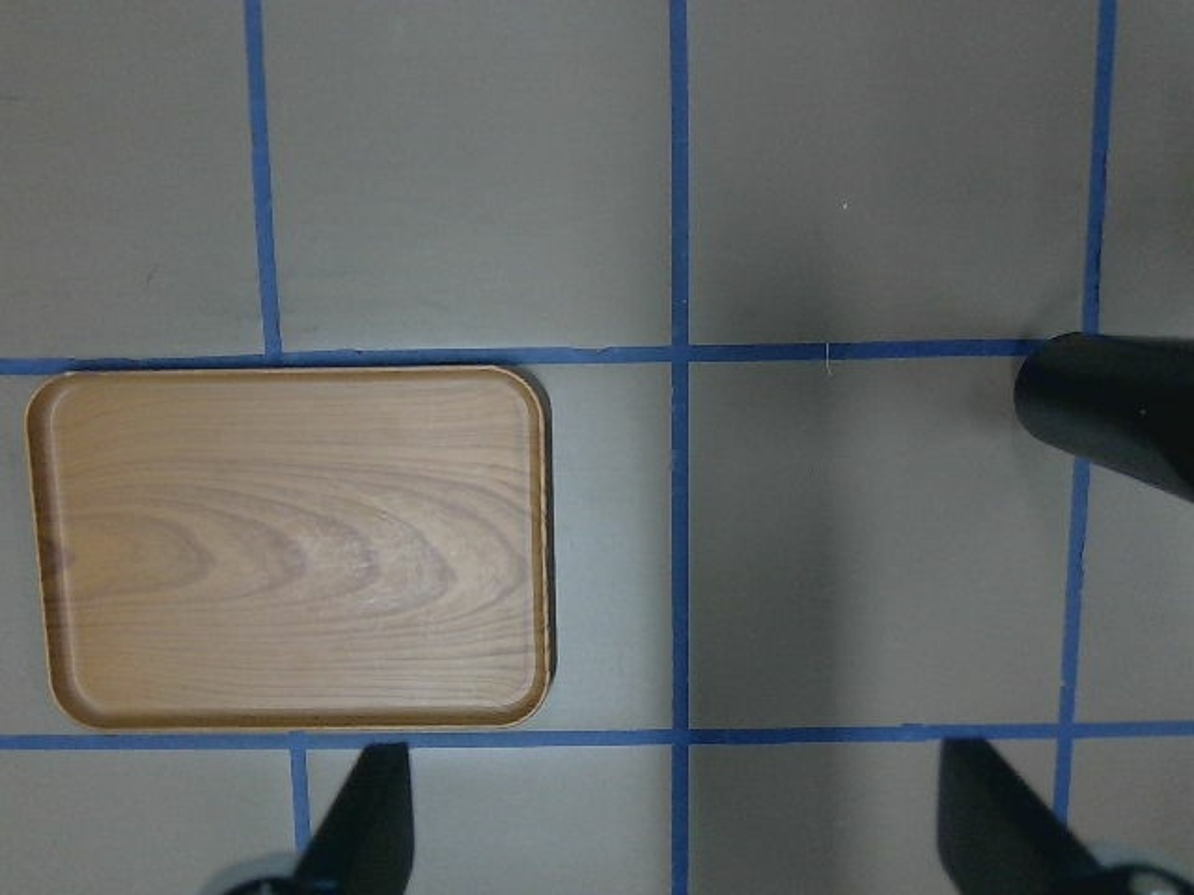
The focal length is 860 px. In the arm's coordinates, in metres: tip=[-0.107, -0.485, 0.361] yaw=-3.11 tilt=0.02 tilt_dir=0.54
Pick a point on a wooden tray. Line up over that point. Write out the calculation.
Wooden tray: pixel (280, 549)
Where the gripper would land: (632, 476)
Gap right in the image: about -0.216 m
Gap up in the image: about -0.044 m
Image right, in the arm's axes = (cos(yaw), sin(yaw)) = (cos(-3.11), sin(-3.11)) = (-1.000, -0.032)
Image up, in the arm's axes = (-sin(yaw), cos(yaw)) = (0.032, -1.000)
Move = gap right * image right + gap up * image up = -0.216 * (-1.000, -0.032) + (-0.044) * (0.032, -1.000) = (0.215, 0.051) m
Goal = tip + move = (-0.107, -0.485) + (0.215, 0.051) = (0.108, -0.434) m
Length of the move = sqrt(0.215^2 + 0.051^2) = 0.221 m
Lined up already (within 0.02 m)? 0.221 >= 0.02, so no
